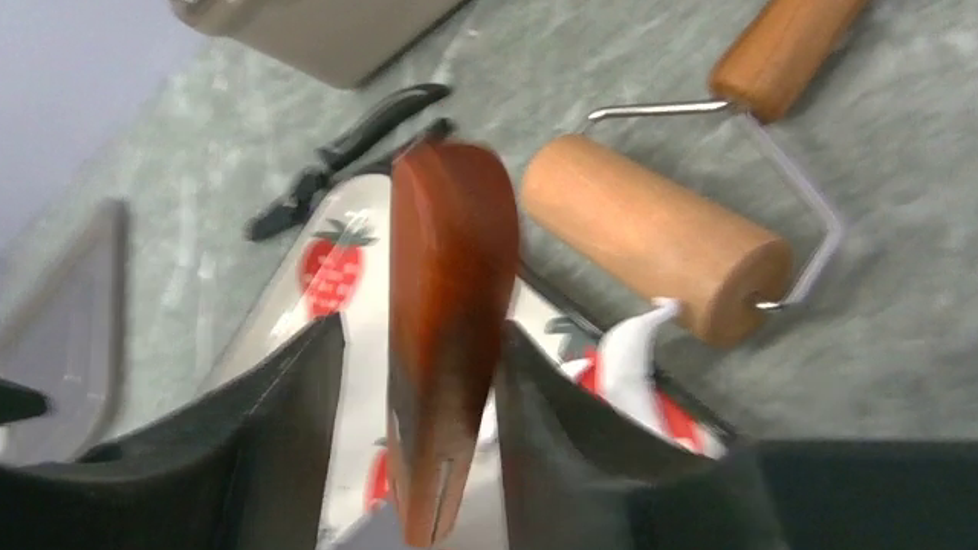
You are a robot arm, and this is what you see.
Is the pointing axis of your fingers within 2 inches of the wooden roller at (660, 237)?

no

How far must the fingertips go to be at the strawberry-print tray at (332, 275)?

9.2 inches from the fingertips.

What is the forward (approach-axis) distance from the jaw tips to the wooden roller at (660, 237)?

The wooden roller at (660, 237) is 2.2 inches ahead.

